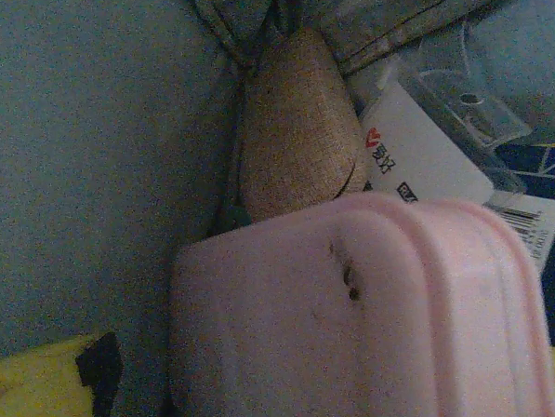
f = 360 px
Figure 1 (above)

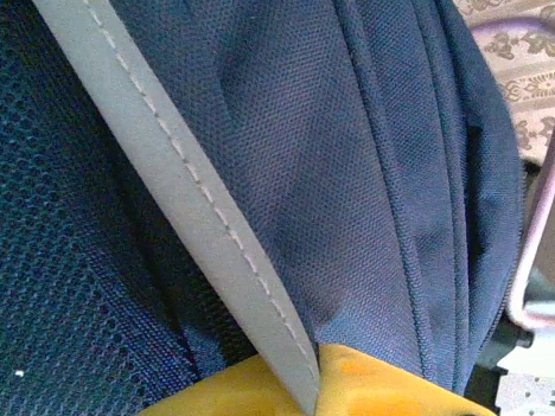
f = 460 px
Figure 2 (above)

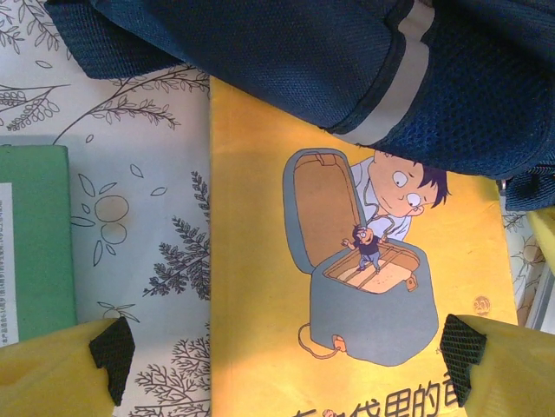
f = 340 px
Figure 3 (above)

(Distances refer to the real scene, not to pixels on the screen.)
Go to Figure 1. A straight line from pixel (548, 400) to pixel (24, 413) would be 0.085m long.
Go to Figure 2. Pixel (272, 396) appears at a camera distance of 0.070m.
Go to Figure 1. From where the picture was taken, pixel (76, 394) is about 0.072m away.
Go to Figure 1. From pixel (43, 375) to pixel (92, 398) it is 0.015m.
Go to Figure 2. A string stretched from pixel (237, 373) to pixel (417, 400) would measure 0.030m.
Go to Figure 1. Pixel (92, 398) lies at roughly 0.078m from the camera.
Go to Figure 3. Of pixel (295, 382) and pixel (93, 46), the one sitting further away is pixel (295, 382).
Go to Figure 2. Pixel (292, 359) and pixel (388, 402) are 0.017m apart.
